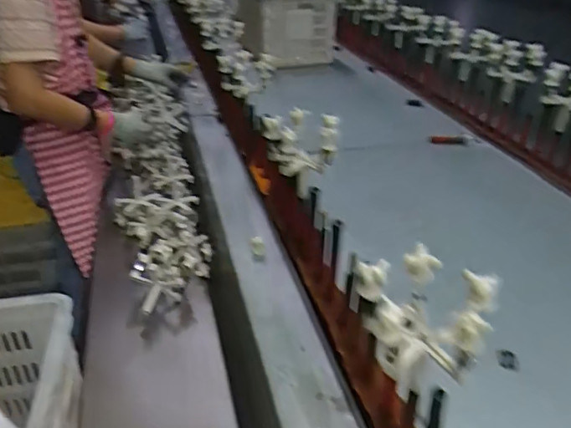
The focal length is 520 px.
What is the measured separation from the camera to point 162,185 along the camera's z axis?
139.3cm

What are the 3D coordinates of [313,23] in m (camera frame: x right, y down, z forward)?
(0.095, -0.644, 1.770)

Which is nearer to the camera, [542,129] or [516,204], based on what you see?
[542,129]

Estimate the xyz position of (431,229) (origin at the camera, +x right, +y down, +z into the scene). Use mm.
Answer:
(379, 40, 1358)

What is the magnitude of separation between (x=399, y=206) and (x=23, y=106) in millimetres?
947

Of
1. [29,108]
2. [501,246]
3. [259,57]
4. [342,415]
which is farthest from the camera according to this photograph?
[501,246]

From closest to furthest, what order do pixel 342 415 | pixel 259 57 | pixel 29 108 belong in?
pixel 342 415 → pixel 259 57 → pixel 29 108

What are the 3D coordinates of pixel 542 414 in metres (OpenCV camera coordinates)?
(0.659, 0.515, 1.345)

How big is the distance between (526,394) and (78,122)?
1.340 m

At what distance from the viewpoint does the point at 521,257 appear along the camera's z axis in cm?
132.8

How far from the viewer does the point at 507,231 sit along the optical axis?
1329 millimetres

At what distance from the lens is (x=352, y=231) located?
1.332 meters

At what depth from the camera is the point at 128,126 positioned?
1.398 m

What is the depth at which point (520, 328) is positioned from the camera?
53.30 inches

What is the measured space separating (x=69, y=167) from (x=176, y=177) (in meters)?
0.264

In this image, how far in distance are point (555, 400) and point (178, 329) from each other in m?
0.960

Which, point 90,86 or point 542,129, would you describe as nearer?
point 542,129

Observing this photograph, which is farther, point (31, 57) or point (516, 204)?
point (516, 204)

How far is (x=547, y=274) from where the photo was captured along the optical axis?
1.301m

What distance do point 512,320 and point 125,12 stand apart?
5.476ft

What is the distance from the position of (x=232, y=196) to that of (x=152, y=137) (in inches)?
14.91

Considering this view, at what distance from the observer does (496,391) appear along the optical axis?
4.625ft

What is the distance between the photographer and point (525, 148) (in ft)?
3.804
